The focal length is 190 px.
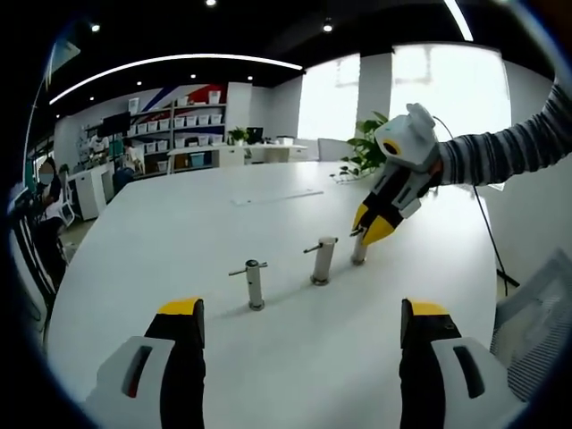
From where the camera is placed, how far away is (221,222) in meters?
0.37

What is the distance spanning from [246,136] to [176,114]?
8.425ft

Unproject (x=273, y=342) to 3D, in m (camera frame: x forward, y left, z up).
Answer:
(0.153, 0.024, -0.118)

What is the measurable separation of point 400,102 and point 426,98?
422mm

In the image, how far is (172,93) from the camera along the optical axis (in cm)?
336.2

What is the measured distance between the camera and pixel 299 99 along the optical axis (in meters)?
3.94

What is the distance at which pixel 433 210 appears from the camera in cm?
56.6

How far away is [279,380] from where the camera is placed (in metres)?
0.12

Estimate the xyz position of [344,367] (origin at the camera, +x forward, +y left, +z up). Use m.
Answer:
(0.129, -0.042, -0.135)

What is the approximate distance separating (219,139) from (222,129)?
30.5 cm

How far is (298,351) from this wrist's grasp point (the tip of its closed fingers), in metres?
0.07

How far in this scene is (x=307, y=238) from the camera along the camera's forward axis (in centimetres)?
34.3

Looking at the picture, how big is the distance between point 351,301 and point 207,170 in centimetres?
92.5

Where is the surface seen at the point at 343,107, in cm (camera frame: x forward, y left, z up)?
(301.4, -84.1, 206.3)

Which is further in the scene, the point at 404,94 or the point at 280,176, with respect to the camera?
the point at 404,94

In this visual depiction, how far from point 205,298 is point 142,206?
43.3cm

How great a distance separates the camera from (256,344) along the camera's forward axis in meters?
0.15

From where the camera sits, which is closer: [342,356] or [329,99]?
[342,356]

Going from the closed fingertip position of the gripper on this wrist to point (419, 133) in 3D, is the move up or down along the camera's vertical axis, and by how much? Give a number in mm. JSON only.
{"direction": "up", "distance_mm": 156}

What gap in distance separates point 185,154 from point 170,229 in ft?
15.06

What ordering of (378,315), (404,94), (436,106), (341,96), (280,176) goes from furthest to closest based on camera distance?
1. (341,96)
2. (404,94)
3. (436,106)
4. (280,176)
5. (378,315)

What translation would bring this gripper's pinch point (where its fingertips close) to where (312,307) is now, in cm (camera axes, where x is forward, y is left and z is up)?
(8.4, -1.3, -4.2)

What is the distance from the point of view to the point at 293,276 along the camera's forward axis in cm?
24.6

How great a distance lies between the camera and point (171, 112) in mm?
3365

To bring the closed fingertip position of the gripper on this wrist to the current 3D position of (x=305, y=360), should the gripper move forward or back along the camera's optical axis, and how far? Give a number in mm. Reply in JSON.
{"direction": "forward", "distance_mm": 21}

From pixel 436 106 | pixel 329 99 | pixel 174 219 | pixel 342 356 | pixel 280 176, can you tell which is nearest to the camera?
pixel 342 356

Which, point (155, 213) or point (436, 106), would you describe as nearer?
point (155, 213)
